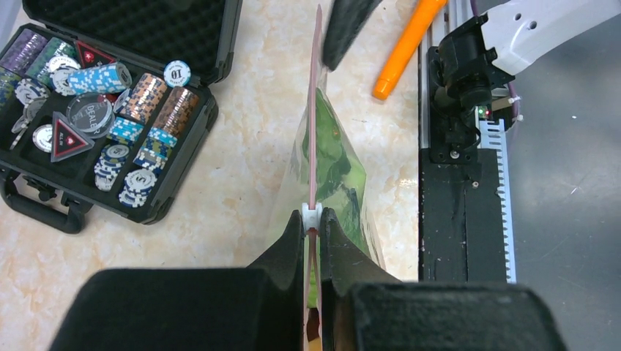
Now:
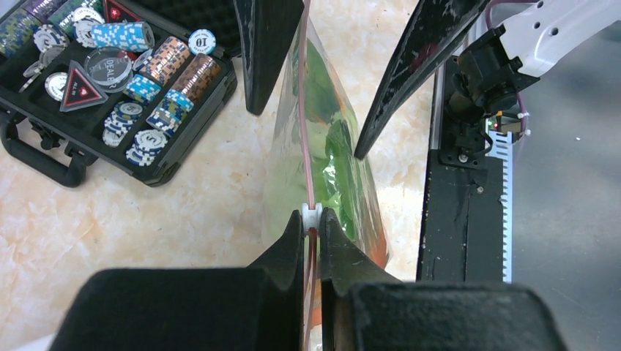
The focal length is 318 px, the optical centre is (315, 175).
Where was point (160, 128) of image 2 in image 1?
[147, 168]
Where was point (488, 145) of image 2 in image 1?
[478, 138]
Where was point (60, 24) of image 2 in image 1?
[38, 76]
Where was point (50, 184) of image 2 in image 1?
[54, 233]
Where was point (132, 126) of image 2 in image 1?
[121, 169]
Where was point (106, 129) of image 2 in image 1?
[97, 175]
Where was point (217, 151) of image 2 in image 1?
[207, 179]
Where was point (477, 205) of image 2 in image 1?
[473, 200]
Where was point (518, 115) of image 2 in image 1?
[509, 101]
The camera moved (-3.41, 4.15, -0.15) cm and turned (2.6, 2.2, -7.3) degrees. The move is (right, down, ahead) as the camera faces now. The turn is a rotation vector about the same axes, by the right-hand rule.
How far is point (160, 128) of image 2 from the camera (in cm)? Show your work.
In image 1: (147, 168)
Lens distortion: small
With the camera's turn undone = (147, 168) rotated by (-2.6, -2.2, 7.3) degrees = (133, 160)
Shift in y = 160 - 128 = 32 px
Pixels from centre = 160 - 175 = -15 px
Depth = (focal length · move down - pixels from centre · move ahead) / shift = (318 · 4.15 - (-15) · (-0.15)) / 32 = (1319.7 - 2.25) / 32 = 1317.45 / 32 = 41.2 cm
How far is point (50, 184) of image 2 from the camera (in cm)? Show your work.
In image 1: (54, 233)
Lens distortion: small
With the camera's turn undone = (54, 233) rotated by (-2.6, -2.2, 7.3) degrees = (24, 214)
Shift in y = 214 - 184 = 30 px
Pixels from centre = 214 - 175 = 39 px
Depth = (focal length · move down - pixels from centre · move ahead) / shift = (318 · 4.15 - 39 · (-0.15)) / 30 = (1319.7 - (-5.85)) / 30 = 1325.55 / 30 = 44.2 cm
